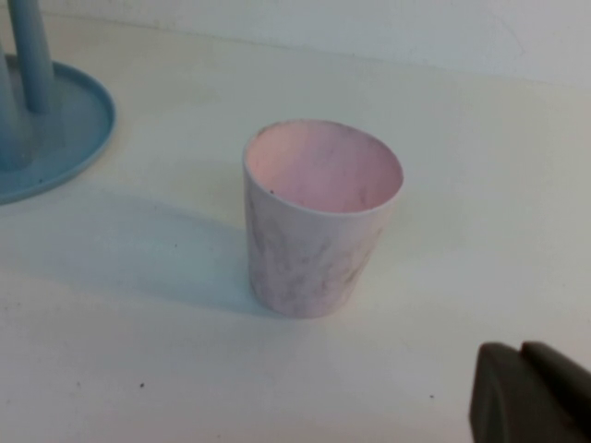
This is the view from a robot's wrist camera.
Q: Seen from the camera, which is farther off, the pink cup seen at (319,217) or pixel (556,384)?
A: the pink cup seen at (319,217)
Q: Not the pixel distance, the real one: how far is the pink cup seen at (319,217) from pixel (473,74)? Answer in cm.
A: 41.4 cm
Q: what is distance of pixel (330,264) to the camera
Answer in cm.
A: 27.0 cm
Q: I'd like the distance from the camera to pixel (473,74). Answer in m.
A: 0.583 m
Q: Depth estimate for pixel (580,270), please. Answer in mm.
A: 366 mm
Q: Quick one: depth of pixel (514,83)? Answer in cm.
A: 57.9 cm
